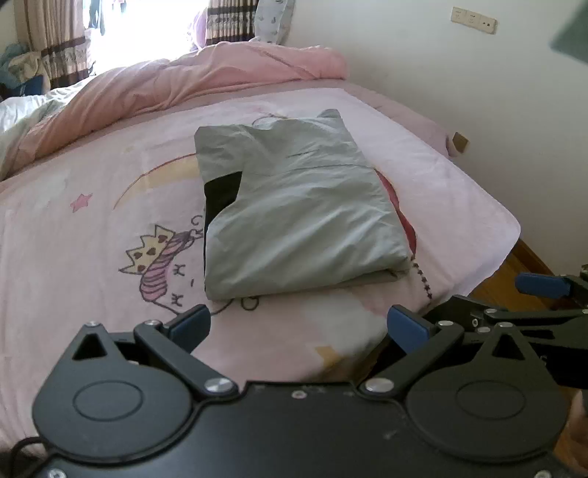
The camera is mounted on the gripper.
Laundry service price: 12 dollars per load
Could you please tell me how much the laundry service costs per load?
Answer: 12 dollars
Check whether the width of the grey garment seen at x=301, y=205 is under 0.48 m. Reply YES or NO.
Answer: YES.
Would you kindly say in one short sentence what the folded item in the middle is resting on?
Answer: The folded grey cloth is on a bed with a pink printed sheet.
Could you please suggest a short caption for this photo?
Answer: Folded grey cloth before a gripper
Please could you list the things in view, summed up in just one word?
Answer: Bedroom
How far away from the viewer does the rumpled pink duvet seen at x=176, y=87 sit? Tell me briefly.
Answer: Close to 0.797 m.
